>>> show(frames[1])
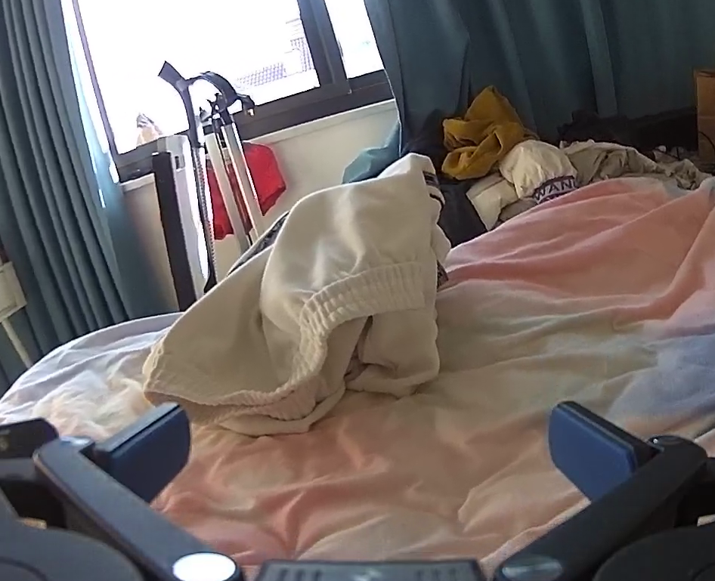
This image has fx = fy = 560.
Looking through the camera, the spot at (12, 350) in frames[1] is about 1.9 metres away.
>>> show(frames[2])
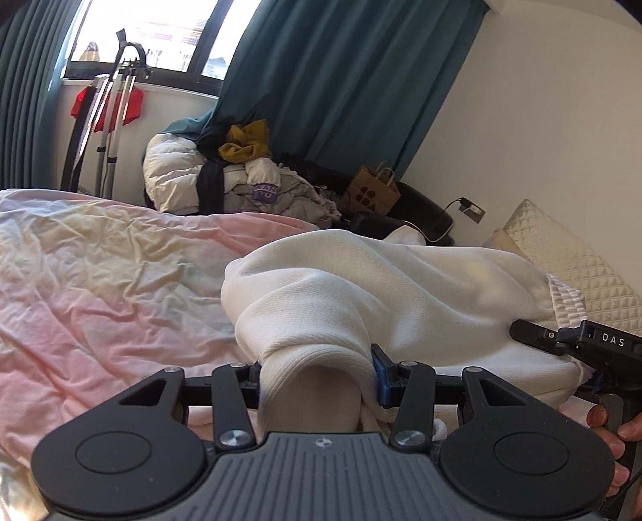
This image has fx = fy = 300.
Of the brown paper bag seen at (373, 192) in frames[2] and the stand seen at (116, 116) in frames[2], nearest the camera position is the stand.
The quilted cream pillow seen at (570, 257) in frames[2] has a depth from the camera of 1.1 metres.
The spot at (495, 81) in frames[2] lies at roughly 1.5 metres from the camera.
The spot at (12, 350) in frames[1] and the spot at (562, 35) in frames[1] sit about 2.3 metres from each other.
